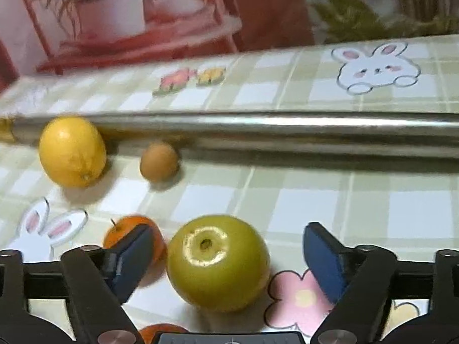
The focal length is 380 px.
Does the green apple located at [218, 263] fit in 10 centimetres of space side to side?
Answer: yep
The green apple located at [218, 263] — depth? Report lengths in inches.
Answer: 5.9 inches
